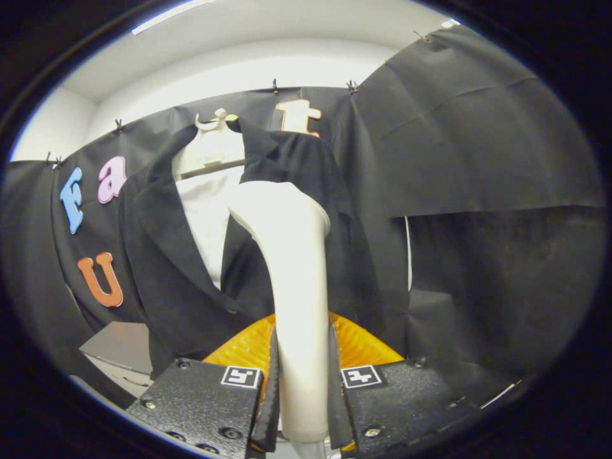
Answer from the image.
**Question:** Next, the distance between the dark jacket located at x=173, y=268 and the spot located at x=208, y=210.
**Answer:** 111 mm

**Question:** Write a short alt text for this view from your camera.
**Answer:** Fisheye view of a robot gripper with a white, bent-topped object in front of a dark jacket on a hanger.

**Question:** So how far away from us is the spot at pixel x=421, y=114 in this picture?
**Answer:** 494 mm

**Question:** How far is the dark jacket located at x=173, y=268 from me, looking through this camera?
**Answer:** 248 mm

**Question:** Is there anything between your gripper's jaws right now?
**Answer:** Yes, the lower end of a smooth, off-white, rod-like object with a bent top is between my jaws.

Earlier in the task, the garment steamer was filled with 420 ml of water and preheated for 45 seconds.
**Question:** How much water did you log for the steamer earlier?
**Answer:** 420 ml

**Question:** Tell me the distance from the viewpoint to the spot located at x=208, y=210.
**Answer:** 277 mm

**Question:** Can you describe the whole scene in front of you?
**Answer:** A dark jacket with a pale lining or garment showing at its open front hangs on a light-colored hanger, and a white, bent-topped object rises from my gripper in front of it. Black sheeting covers the background, with colorful letters attached to it and a pale wall and ceiling above.

